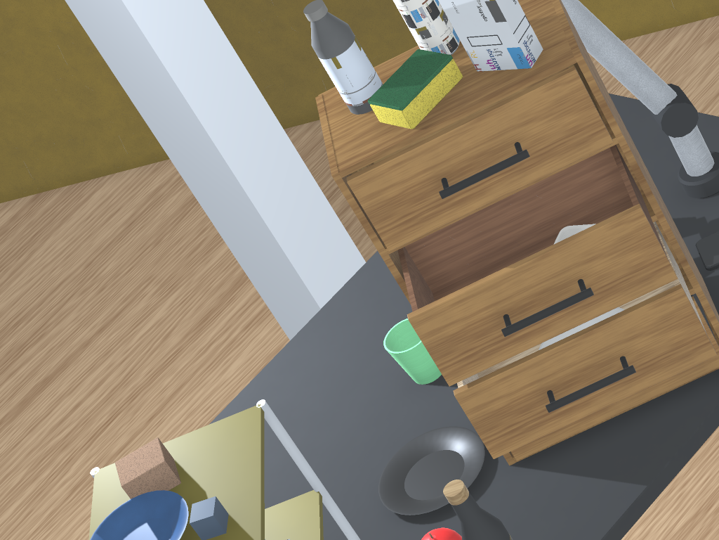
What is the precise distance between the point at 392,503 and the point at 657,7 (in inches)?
103.86

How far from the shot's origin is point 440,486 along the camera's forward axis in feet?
11.147

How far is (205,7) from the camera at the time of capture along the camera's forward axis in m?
4.821

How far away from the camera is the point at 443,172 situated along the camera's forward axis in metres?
3.053

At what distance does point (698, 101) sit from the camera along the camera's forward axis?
18.005ft

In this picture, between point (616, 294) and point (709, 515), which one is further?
point (709, 515)

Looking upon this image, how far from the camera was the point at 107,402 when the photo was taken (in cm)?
570.2

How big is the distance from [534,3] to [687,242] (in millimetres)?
596

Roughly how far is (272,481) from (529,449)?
0.467 metres

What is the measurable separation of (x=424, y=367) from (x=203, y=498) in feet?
2.093

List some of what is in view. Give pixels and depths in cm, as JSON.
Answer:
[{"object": "cube", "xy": [208, 518], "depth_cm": 294.3}, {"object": "plate", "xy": [430, 470], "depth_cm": 343.5}]

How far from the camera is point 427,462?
3.452 m

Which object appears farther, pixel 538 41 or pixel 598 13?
pixel 598 13

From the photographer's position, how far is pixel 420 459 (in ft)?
11.366

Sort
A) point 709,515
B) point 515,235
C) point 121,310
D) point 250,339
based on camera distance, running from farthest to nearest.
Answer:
point 121,310 > point 250,339 > point 709,515 > point 515,235

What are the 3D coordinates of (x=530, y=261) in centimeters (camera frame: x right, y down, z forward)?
(22.2, -1.0, 297.6)

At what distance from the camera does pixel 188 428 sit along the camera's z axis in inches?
215.10

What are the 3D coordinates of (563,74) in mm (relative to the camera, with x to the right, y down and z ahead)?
(266, -254, 2994)
